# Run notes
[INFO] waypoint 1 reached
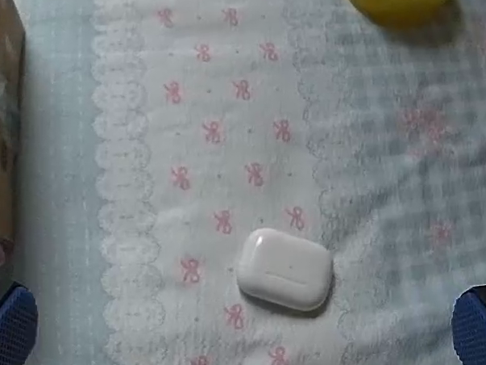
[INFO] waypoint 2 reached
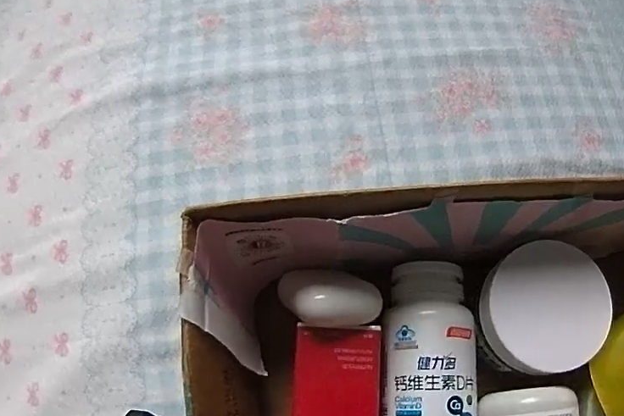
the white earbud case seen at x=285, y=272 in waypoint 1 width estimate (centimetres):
6.0
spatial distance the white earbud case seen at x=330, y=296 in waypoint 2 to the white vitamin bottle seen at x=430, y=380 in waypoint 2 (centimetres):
6.1
